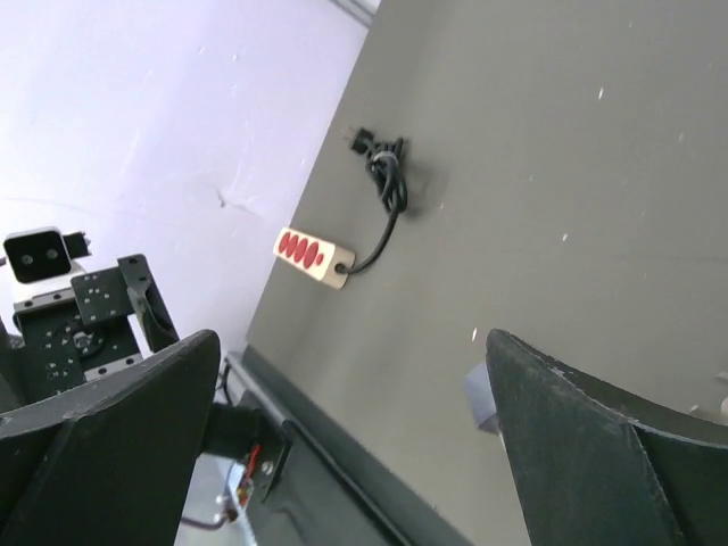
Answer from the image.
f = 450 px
How far into the scene is point (518, 201), counting from the camera? (in centimetres) Return JSON. -> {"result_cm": 33.1}
Which one is farther, camera-wise: point (633, 199) or point (220, 197)? Return JSON. -> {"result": "point (220, 197)"}
What's the spatial distance between point (271, 319) and point (105, 139)? (in centimetres) Return JSON. -> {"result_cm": 41.1}
